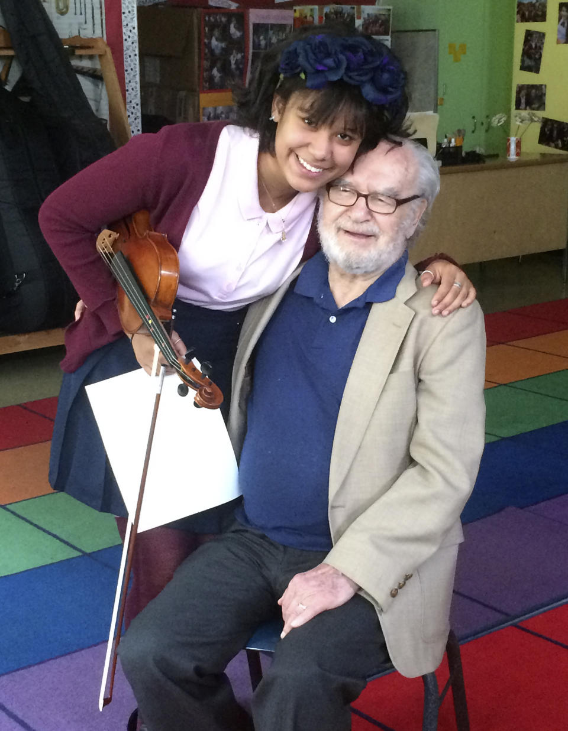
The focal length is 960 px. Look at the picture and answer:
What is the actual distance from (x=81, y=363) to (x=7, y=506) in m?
1.51

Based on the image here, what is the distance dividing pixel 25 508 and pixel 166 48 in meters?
4.06

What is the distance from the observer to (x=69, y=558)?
2918 millimetres

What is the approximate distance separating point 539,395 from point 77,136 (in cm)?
245

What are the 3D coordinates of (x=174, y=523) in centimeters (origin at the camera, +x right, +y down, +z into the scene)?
(-22, 32, 196)

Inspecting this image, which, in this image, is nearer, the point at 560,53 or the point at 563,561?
the point at 563,561

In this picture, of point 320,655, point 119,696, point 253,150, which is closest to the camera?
point 320,655

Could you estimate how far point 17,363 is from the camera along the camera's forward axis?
16.4 ft

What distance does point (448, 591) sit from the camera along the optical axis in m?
1.72

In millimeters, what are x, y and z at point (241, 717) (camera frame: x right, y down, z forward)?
(-76, 623, 1692)

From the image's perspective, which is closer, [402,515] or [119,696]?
[402,515]

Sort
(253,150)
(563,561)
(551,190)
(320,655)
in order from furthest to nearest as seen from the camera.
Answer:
(551,190) > (563,561) > (253,150) > (320,655)

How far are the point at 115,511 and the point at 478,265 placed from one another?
5792 mm

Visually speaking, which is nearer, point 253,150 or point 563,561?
point 253,150

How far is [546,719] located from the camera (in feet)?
6.91

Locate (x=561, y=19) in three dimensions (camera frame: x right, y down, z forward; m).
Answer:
(2.06, -2.57, 7.12)

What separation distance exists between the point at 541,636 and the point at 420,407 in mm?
1048

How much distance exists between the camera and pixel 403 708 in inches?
84.7

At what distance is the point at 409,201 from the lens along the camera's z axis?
5.96ft

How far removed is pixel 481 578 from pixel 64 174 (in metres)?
2.85

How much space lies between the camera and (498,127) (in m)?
7.70

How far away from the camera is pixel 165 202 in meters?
1.79

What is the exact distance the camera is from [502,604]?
2594 millimetres
